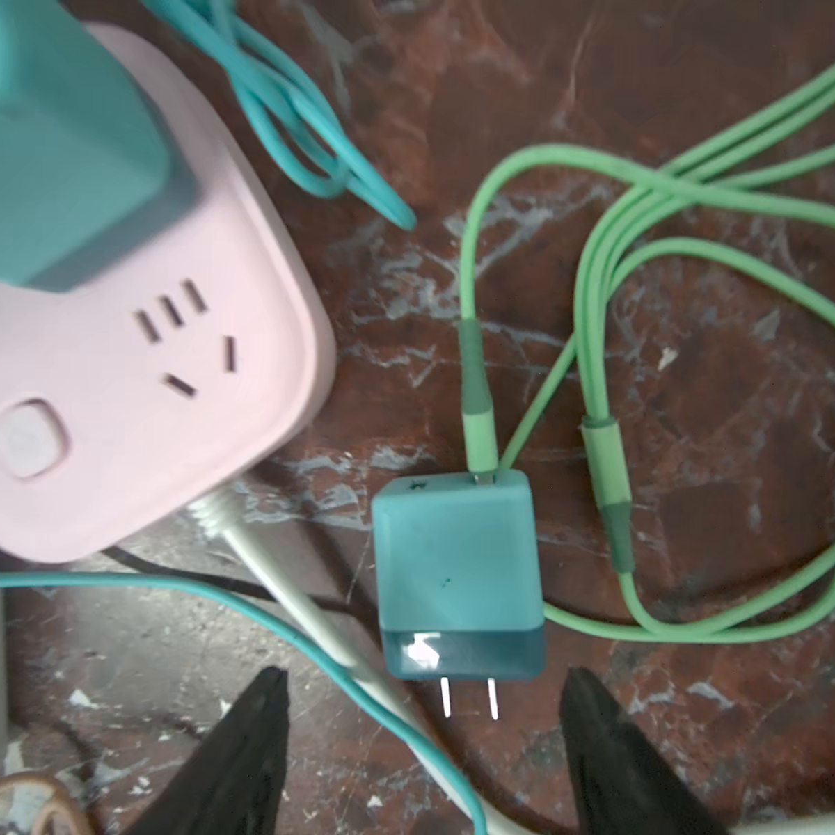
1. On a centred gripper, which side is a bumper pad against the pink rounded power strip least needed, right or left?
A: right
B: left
A
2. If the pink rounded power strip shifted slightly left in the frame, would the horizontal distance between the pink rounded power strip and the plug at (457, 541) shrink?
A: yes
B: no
B
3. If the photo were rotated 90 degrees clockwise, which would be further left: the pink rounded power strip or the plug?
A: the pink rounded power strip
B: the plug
B
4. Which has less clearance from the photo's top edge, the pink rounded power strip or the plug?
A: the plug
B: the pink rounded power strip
B
